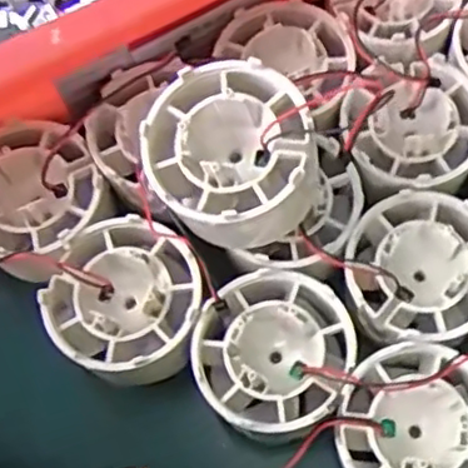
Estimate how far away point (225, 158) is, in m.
0.22
